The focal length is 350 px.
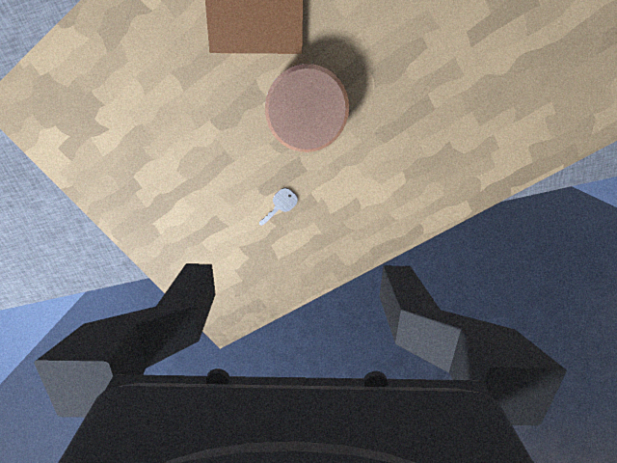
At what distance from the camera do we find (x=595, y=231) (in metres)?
0.91

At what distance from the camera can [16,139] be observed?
39.0 cm

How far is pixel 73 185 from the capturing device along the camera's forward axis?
415mm

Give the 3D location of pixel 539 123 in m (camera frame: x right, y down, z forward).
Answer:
(0.252, -0.117, 0.398)

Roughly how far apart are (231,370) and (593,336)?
2.267ft

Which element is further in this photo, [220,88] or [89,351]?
[220,88]

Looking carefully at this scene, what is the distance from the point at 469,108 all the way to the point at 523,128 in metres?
0.07

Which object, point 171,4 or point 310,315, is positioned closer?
point 171,4

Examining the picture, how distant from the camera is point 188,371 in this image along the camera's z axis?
2.582ft

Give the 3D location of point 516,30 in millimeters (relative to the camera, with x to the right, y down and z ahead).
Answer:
(204, -198, 358)

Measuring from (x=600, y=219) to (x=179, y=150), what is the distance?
1.06 m

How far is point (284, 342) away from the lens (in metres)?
0.80

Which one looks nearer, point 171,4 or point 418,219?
point 171,4

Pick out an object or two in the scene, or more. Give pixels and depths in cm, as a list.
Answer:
- key (281, 203): 42.8 cm
- can (307, 107): 35.0 cm

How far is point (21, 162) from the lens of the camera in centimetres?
40.3

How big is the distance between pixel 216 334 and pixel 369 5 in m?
0.46

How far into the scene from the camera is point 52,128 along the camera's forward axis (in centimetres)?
38.6

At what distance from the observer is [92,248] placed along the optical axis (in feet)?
1.50
